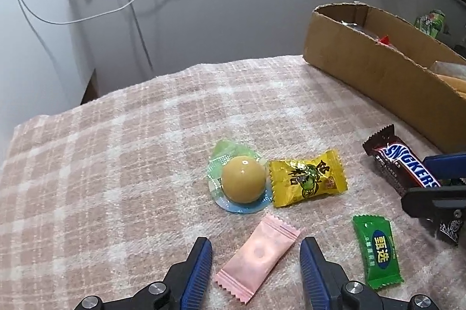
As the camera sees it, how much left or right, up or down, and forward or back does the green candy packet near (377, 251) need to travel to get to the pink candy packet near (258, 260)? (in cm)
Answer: left: 6.6 cm / down: 0.0 cm / back: 0.2 cm
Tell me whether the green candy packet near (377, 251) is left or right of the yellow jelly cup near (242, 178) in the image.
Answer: right
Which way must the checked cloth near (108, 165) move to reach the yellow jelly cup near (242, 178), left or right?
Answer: right
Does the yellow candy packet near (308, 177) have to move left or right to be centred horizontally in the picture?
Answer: left
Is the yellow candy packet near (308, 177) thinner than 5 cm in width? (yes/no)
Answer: yes
